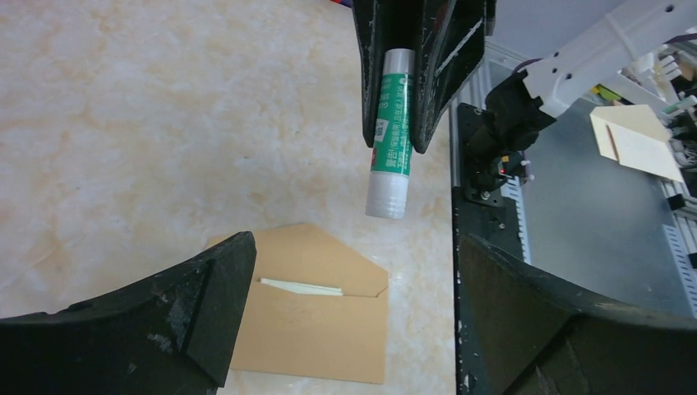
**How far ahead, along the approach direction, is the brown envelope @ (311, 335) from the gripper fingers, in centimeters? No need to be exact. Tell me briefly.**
Around 5 cm forward.

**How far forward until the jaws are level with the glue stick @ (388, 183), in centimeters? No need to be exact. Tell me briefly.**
Roughly 3 cm ahead of the tips.

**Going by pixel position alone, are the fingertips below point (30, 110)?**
Yes.

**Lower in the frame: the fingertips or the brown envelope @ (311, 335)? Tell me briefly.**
The brown envelope @ (311, 335) is lower in the frame.

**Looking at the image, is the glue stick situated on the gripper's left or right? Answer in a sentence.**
Pretty sure it's right.

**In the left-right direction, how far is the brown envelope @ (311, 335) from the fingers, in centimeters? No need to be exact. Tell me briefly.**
Close to 5 cm left.

